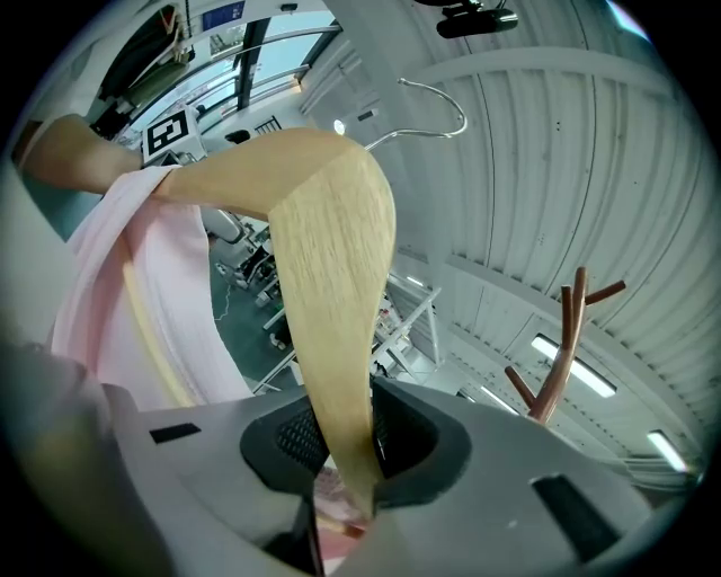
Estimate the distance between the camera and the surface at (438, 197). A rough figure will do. 150 cm
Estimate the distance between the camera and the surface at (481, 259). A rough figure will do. 176 cm
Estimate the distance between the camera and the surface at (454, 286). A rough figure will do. 249 cm
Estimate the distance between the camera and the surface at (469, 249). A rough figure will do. 182 cm
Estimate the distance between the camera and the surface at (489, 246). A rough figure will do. 155 cm
